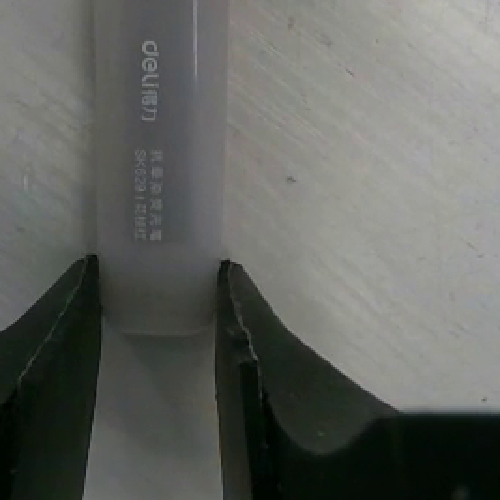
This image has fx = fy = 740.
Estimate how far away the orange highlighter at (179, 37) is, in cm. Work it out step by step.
Real size ≈ 2.4 cm
Opposite edges: (94, 37), (227, 37)
Size in the image = 227 - 94 = 133 px
Distance from the camera = focal length * real size / size in the image = 740 * 2.4 / 133 = 13.4 cm
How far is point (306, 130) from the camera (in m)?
0.142
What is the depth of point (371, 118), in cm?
14.1
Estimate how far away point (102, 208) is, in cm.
14.2
